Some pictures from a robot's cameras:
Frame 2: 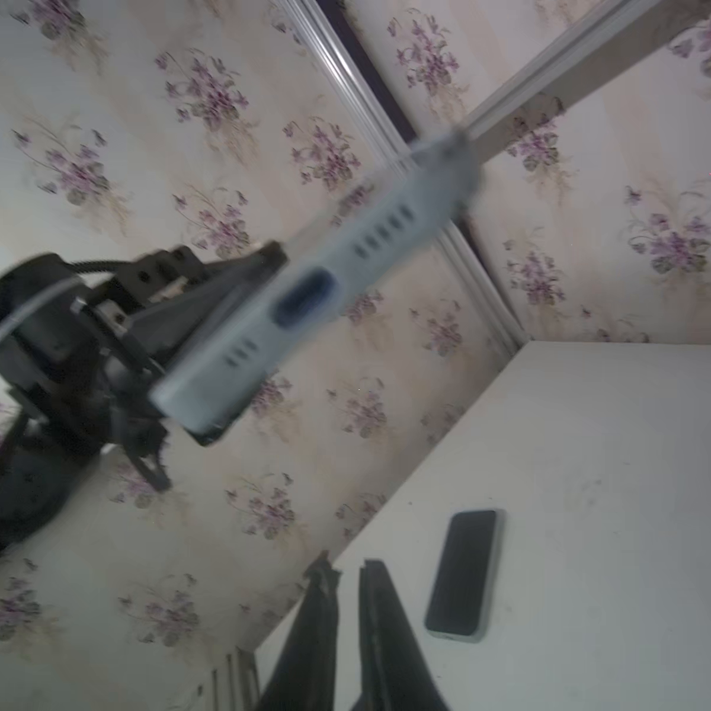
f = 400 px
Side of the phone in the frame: right.
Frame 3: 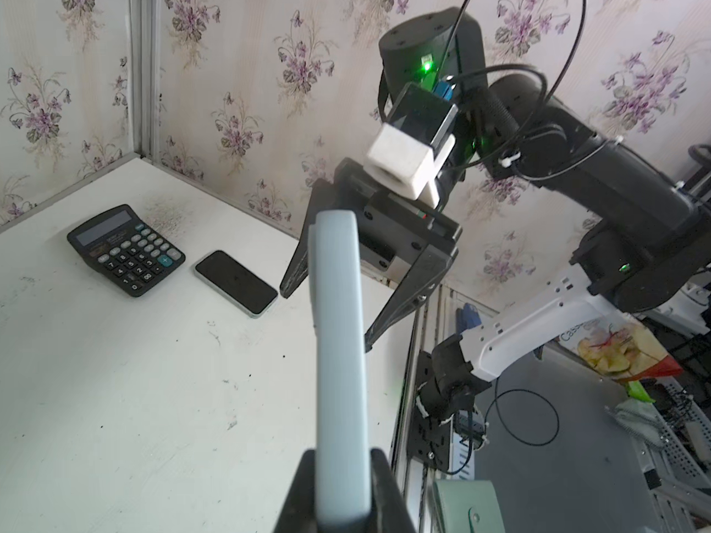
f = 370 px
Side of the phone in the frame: left.
